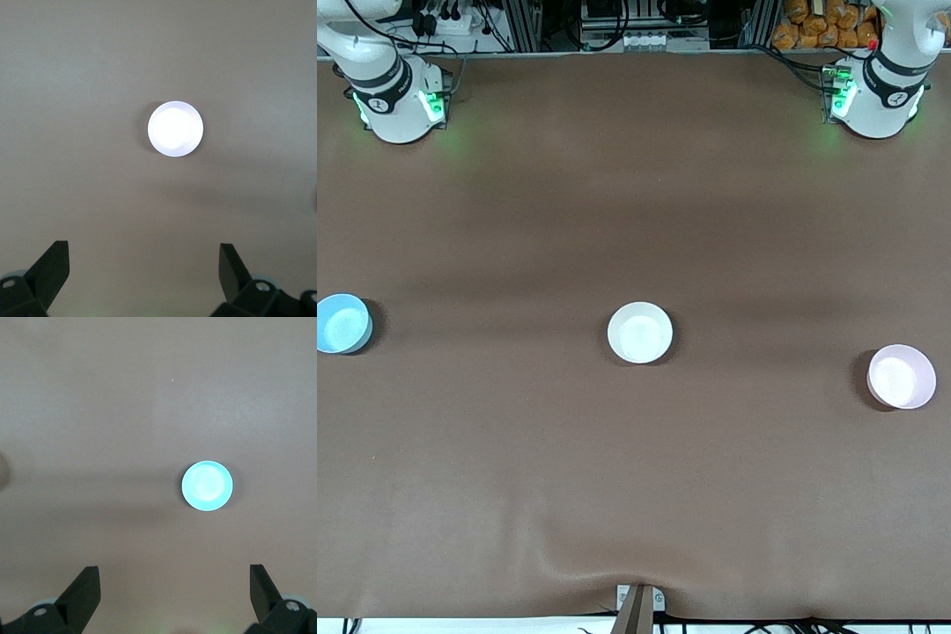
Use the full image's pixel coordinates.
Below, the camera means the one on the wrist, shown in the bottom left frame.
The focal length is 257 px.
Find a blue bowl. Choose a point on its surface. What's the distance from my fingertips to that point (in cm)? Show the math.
Where the fingertips would meet: pixel (174, 569), depth ≈ 16.4 cm
Blue bowl: pixel (206, 487), depth ≈ 63.2 cm
Ahead = object depth - fingertip depth = 63.2 - 16.4 = 46.8 cm
Right of the fingertips ≈ 4.7 cm
Down from the fingertips ≈ -3.4 cm
Straight-line distance = sqrt(ahead^2 + right^2 + down^2) = sqrt(46.8^2 + 4.7^2 + (-3.4)^2) = 47.2 cm
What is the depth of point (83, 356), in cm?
59.3
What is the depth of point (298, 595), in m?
0.682
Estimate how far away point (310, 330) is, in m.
0.582
